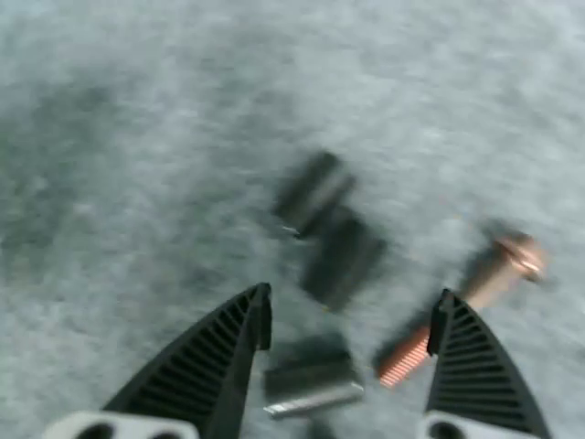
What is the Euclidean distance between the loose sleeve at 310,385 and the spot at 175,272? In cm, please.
7.4
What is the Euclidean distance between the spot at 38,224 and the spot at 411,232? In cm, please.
16.8
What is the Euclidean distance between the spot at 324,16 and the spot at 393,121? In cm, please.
6.2
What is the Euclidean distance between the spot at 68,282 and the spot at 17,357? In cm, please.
3.9
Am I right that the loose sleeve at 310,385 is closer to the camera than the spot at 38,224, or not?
Yes
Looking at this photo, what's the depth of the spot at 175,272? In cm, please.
17.6
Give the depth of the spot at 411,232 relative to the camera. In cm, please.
16.3
